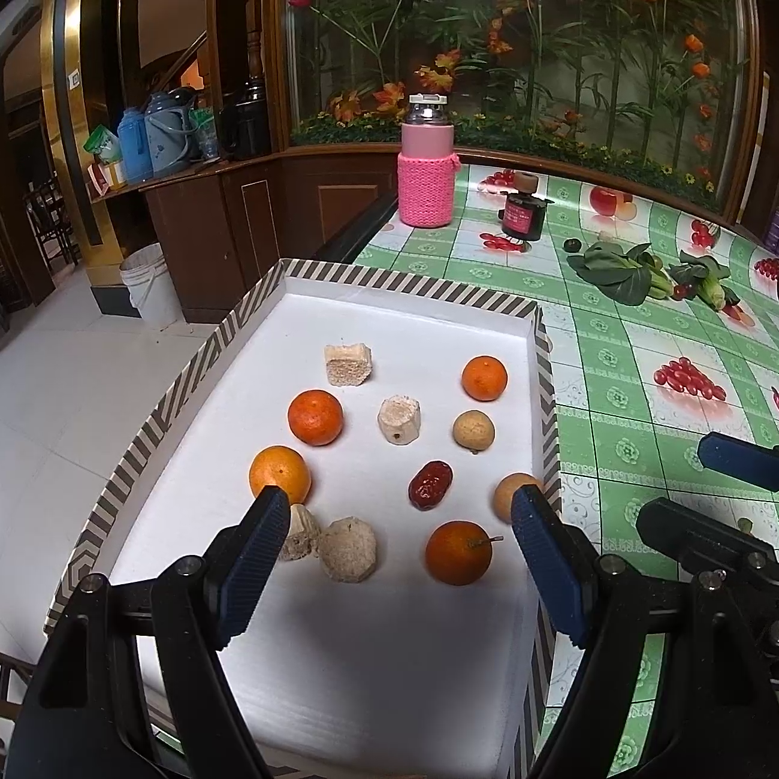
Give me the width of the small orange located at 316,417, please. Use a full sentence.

The span of the small orange located at 316,417 from edge to edge is 3.1 cm.

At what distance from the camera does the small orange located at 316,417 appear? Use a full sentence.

The camera sees the small orange located at 316,417 at a depth of 20.1 cm.

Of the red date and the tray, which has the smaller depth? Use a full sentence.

Of the tray and the red date, the one nearer the lens is the tray.

